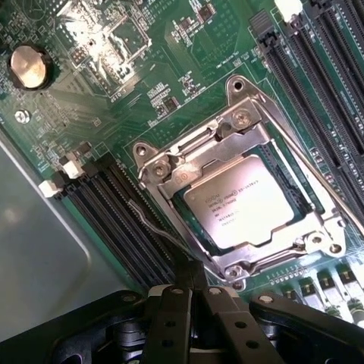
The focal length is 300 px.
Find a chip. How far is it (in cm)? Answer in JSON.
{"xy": [243, 201], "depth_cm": 14.3}
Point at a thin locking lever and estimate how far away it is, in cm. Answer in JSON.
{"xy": [148, 225], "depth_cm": 16.8}
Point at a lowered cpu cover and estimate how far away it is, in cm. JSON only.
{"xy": [253, 130], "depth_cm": 13.0}
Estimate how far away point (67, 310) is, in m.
0.151
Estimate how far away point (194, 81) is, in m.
0.135
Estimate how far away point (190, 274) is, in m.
0.133
